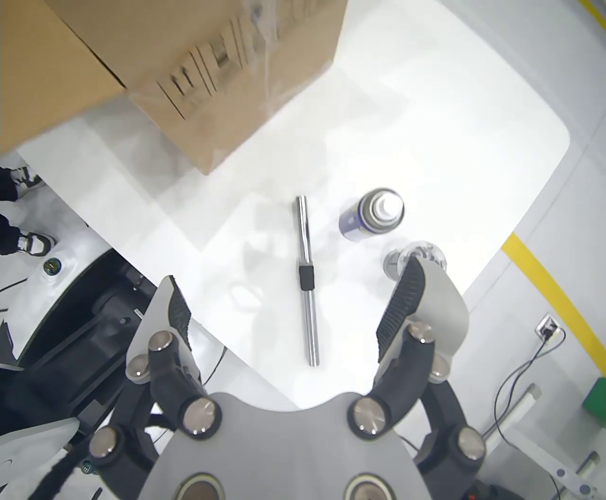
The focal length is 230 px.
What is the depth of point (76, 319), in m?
0.601
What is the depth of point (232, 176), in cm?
31.1
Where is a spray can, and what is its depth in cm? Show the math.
Location: (370, 213)
Endpoints: (362, 197), (380, 234)
Size in the image = sqrt((380 - 362)^2 + (234 - 197)^2) = 41 px
Physical size ≈ 4.1 cm
Distance from the camera = focal length * physical size / size in the image = 230 * 4.1 / 41 = 23.0 cm
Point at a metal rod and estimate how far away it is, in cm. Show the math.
Location: (307, 280)
Endpoints: (301, 195), (312, 366)
Size in the image = sqrt((312 - 301)^2 + (366 - 195)^2) = 171 px
Physical size ≈ 22.5 cm
Distance from the camera = focal length * physical size / size in the image = 230 * 22.5 / 171 = 30.3 cm
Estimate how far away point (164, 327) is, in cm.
8.8
